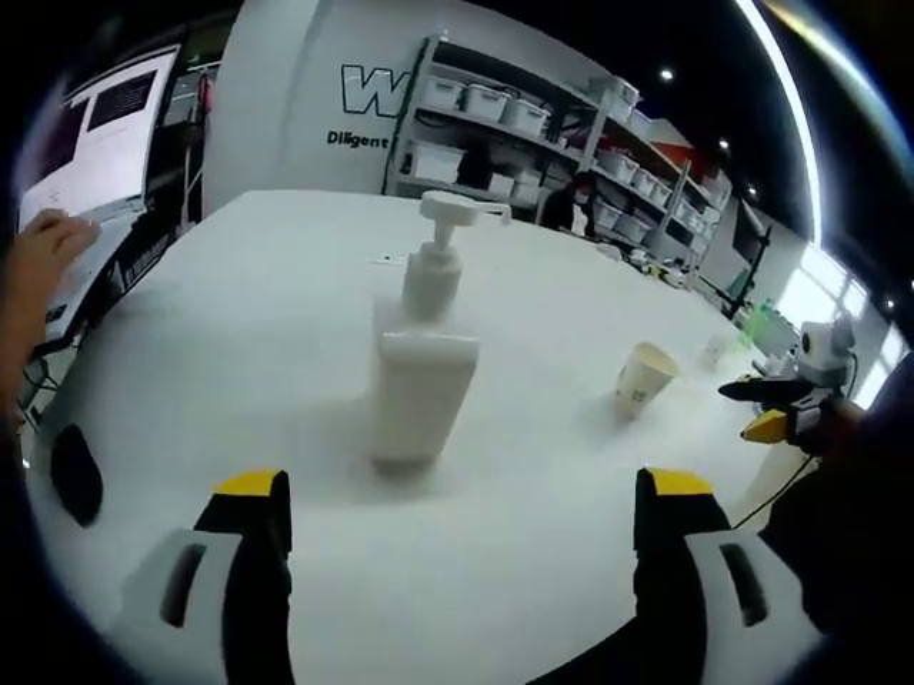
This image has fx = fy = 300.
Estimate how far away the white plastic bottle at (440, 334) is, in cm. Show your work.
Real size ~ 6.3 cm
Endpoints: (374, 320), (479, 343)
Apparent size = sqrt((479 - 374)**2 + (343 - 320)**2) = 107 px
Distance = focal length * real size / apparent size = 300 * 6.3 / 107 = 17.7 cm
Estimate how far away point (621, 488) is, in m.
0.256
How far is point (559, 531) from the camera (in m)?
0.209
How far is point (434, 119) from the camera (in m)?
2.183
